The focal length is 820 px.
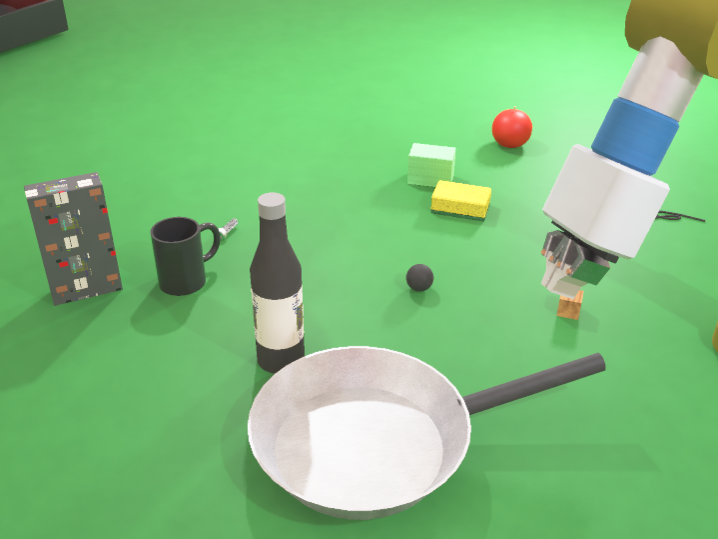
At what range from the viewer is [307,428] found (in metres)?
0.933

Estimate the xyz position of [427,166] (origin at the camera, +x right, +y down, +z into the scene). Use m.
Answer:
(0.115, -0.171, 1.368)

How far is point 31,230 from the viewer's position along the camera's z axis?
1269 millimetres

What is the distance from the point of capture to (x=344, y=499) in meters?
0.853

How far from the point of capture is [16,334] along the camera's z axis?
106.7 centimetres

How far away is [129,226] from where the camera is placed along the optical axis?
1.281 metres

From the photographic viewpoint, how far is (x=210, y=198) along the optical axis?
1.353 meters

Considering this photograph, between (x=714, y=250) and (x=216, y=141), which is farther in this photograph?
(x=216, y=141)

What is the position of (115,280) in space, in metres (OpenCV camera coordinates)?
(-0.337, 0.015, 1.134)

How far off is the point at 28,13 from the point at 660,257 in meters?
1.465

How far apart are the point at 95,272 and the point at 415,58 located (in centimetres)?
101.8

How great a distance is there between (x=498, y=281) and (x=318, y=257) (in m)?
0.266

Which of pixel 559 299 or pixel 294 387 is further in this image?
pixel 559 299

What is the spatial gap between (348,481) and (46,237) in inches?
20.00

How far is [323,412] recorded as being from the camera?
37.54 inches

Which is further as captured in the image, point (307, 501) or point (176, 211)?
point (176, 211)

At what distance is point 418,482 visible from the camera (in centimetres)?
87.2

